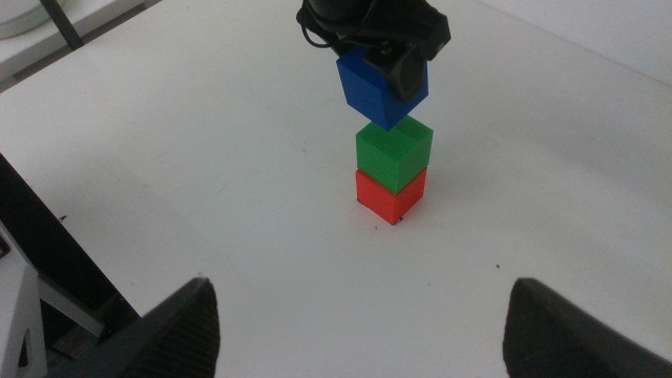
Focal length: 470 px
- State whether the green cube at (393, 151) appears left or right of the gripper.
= right
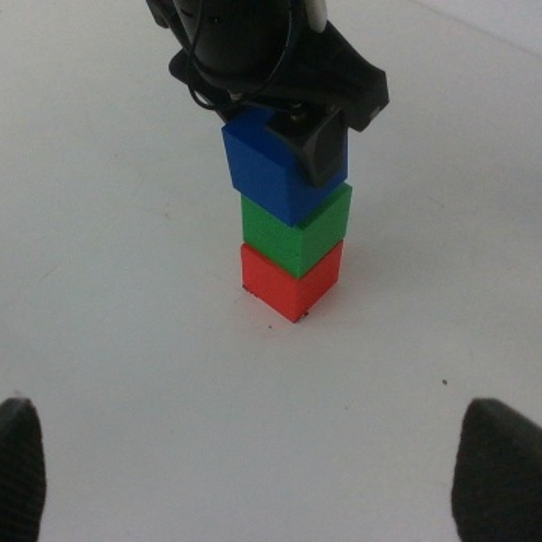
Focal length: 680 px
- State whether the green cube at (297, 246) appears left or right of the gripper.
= right
